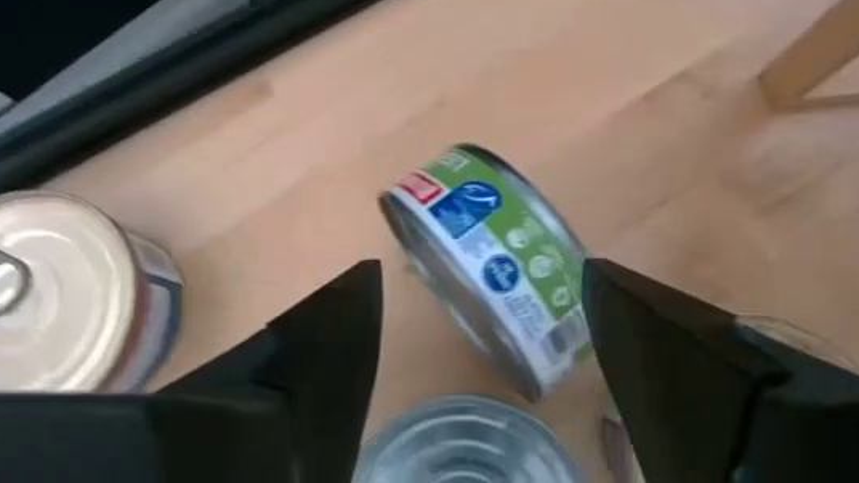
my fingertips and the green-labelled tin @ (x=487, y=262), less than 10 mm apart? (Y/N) N
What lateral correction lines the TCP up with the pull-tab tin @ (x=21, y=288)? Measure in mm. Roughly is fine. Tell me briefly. For the pull-tab tin @ (x=21, y=288): 156 mm left.
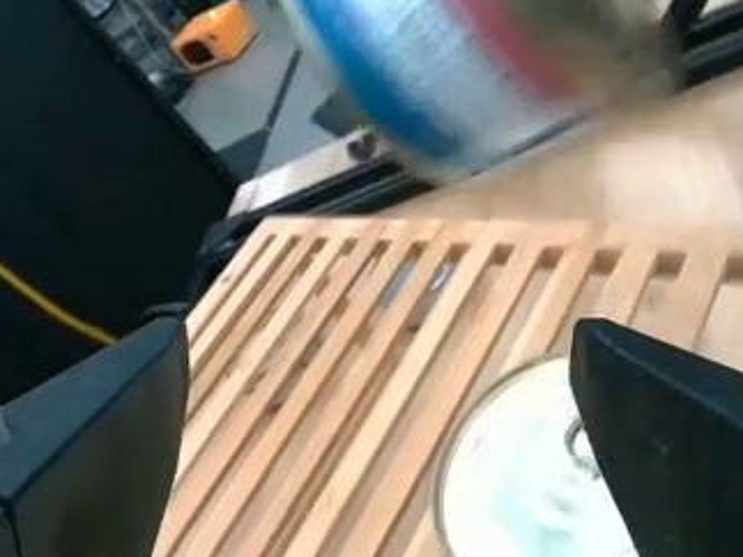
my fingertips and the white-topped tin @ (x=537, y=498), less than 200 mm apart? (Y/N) Y
